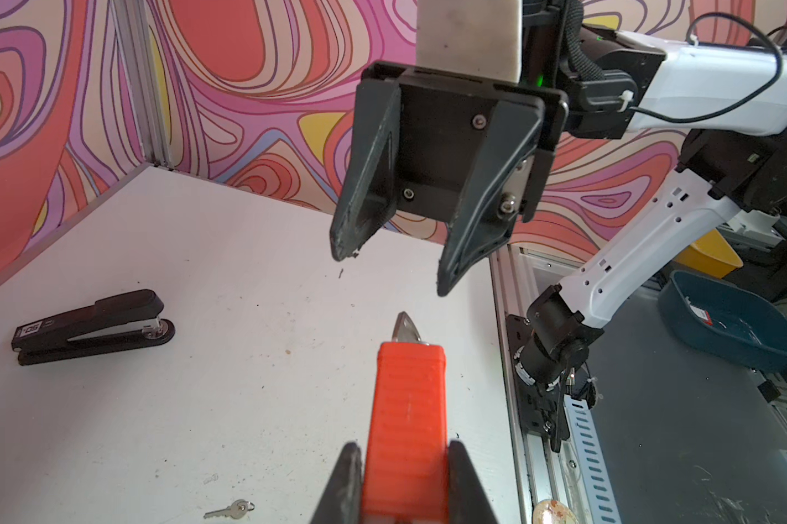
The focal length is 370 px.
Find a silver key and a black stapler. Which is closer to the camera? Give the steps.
Silver key: at (238, 509), depth ≈ 38.0 cm
Black stapler: at (116, 325), depth ≈ 44.5 cm
Depths: 38.0 < 44.5
Closer to the camera: silver key
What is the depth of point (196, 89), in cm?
70.3
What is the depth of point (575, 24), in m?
0.231
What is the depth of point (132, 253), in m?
0.574
